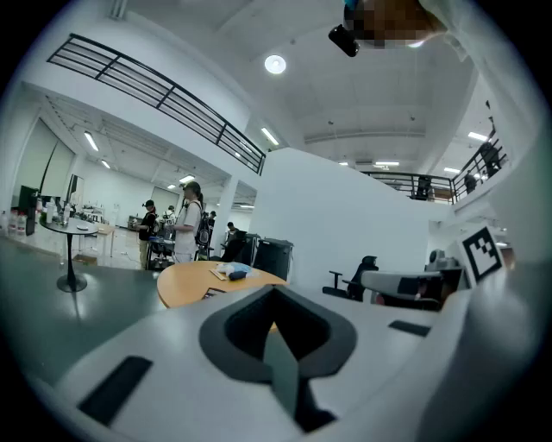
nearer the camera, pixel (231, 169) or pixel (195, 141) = pixel (195, 141)
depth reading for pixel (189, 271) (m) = 0.8
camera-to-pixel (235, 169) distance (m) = 2.8
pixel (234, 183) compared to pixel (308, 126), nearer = pixel (234, 183)
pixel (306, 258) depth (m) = 2.3
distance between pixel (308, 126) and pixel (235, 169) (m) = 3.5
